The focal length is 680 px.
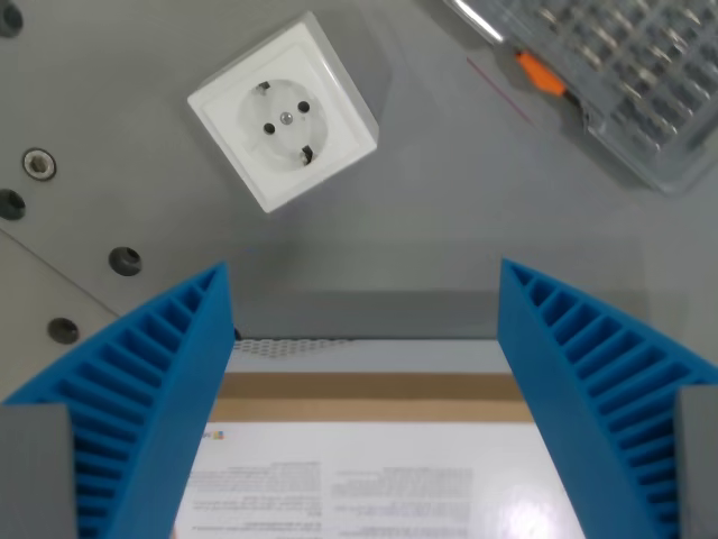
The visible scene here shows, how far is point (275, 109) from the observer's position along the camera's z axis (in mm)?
310

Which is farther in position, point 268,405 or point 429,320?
point 429,320

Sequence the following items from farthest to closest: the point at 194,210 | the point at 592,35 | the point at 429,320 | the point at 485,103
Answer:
the point at 429,320 → the point at 194,210 → the point at 485,103 → the point at 592,35

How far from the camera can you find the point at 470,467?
0.357m

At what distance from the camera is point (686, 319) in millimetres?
388

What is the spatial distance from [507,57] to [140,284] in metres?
0.231

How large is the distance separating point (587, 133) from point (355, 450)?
201 millimetres

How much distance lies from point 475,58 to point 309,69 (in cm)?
9.1

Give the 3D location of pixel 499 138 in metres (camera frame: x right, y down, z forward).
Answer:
(0.070, -0.070, 0.347)

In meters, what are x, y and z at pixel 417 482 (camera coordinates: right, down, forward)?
(0.029, 0.109, 0.361)

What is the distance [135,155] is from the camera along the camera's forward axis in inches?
13.94

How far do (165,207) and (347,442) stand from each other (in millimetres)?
158

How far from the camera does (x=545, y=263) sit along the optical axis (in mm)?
375

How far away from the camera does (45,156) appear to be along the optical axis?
355mm

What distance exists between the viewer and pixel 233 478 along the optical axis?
36.1cm

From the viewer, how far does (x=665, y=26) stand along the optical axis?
0.307 metres

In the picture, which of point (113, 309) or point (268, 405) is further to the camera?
point (113, 309)
